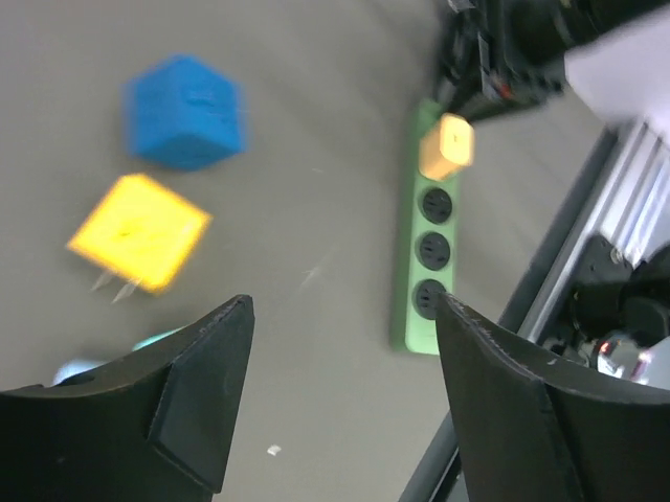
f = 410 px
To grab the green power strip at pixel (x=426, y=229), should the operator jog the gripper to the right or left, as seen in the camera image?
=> right
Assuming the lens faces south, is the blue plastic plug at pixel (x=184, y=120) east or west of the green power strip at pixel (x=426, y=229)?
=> east
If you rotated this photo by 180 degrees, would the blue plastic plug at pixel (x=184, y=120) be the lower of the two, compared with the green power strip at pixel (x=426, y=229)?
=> yes
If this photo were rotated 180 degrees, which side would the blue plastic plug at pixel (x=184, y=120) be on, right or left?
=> right
